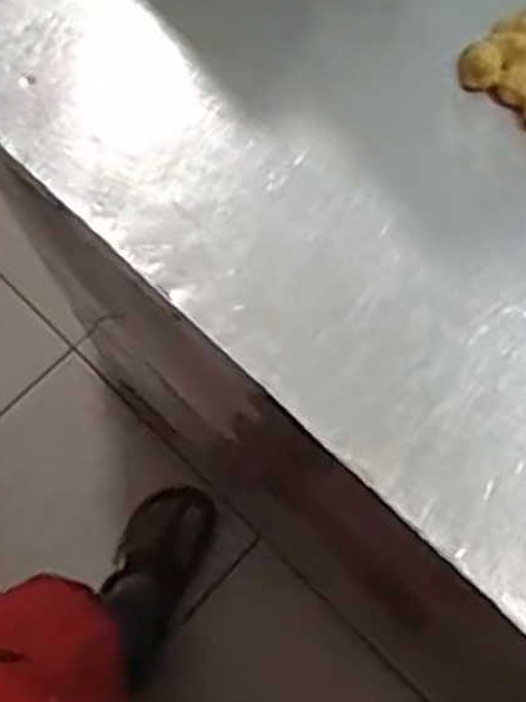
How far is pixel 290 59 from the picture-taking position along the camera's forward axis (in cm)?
66.7

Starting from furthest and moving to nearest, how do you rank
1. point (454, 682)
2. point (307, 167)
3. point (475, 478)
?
1. point (454, 682)
2. point (307, 167)
3. point (475, 478)

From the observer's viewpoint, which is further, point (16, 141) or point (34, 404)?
point (34, 404)

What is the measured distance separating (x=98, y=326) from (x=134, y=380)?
9.7 cm

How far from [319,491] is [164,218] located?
77.8cm

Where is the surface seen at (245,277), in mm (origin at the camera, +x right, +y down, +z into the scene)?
(-11, -47, 618)

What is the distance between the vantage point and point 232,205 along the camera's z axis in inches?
24.86

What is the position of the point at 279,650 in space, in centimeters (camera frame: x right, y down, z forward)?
(2.6, 39.8, 136.6)

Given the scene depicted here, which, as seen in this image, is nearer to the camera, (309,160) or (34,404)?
(309,160)

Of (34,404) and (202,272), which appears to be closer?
(202,272)

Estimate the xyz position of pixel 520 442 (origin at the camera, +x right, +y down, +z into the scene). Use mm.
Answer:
(155, 55, 580)

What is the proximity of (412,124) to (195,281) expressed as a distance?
0.184 m

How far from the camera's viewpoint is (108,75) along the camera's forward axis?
66.1 centimetres

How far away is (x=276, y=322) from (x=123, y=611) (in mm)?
847

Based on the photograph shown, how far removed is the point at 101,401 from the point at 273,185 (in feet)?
2.867

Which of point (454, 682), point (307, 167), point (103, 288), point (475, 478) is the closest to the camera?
point (475, 478)

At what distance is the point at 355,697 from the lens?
4.412ft

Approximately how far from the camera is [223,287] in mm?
617

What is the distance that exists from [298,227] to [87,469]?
2.979 feet

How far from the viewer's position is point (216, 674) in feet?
4.494

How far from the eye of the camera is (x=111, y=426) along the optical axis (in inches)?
57.32

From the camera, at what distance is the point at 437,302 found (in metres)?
0.607

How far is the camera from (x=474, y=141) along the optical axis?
0.640 metres
